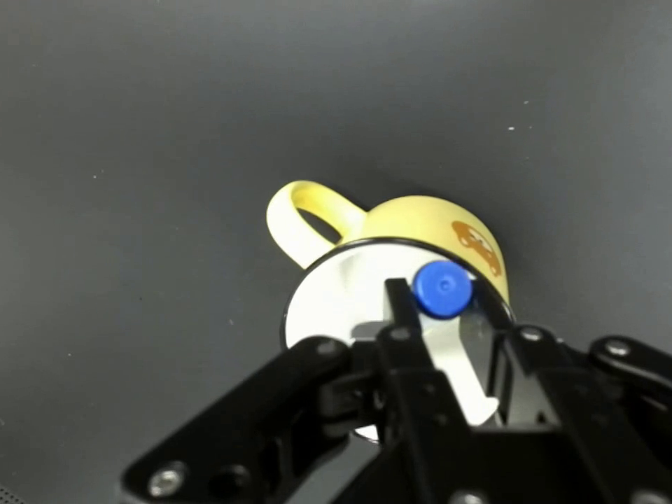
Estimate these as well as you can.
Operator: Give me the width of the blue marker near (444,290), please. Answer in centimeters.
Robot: It's about 1.9 cm across.
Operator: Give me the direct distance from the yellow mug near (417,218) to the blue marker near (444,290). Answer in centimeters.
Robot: Just about 6.4 cm.
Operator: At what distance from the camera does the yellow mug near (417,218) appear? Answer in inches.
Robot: I'd estimate 8.6 in.
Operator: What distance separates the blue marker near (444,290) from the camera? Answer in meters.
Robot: That's 0.161 m.
